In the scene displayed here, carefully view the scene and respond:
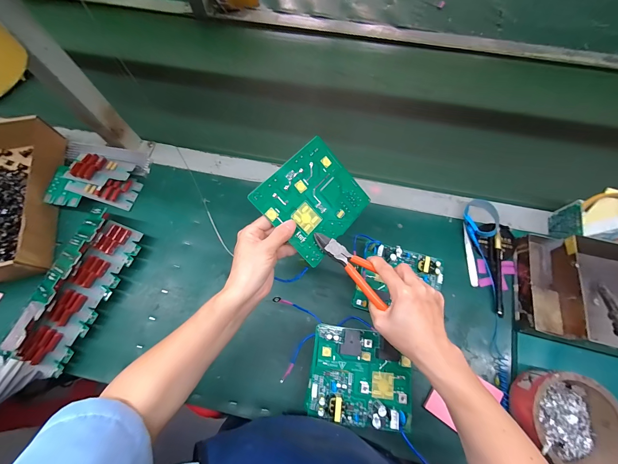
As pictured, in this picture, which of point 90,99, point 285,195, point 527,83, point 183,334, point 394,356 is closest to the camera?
point 183,334

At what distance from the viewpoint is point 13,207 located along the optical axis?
19.88 inches

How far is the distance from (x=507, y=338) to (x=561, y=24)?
792mm

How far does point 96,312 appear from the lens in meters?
0.446

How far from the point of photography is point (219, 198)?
0.543 meters

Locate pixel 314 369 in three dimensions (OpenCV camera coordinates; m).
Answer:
(0.008, 0.184, 0.367)

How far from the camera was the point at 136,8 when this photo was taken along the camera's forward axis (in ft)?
2.366

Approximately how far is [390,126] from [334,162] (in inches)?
11.31

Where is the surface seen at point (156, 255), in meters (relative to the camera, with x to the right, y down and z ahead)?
(-0.277, 0.042, 0.499)

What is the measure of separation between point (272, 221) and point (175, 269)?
27.3 cm

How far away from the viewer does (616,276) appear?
477 mm

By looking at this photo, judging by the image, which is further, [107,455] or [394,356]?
[394,356]

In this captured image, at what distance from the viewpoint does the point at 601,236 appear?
461 millimetres

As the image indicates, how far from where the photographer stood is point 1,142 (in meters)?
0.559

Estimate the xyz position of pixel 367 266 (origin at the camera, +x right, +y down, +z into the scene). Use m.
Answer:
(0.070, 0.041, 0.330)

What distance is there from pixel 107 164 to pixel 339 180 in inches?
17.73

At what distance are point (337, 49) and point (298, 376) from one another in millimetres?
733

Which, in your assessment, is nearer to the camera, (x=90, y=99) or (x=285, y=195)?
(x=285, y=195)

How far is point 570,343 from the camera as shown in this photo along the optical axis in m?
0.408

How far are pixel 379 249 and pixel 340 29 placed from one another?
59.3 centimetres

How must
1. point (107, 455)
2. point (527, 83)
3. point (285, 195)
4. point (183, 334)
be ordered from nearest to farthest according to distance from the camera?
point (107, 455), point (183, 334), point (285, 195), point (527, 83)

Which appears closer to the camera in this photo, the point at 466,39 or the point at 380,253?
the point at 380,253

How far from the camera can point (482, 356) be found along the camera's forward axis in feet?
1.440
